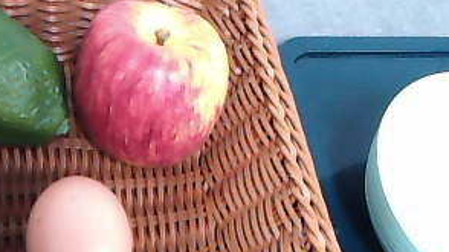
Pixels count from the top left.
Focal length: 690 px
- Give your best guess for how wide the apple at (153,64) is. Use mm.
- Around 68 millimetres across.
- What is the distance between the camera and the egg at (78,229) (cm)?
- Looks like 28.5 centimetres.
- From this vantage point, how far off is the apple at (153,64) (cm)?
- That's 29.6 centimetres.
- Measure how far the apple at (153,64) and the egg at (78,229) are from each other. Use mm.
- The distance is about 76 millimetres.
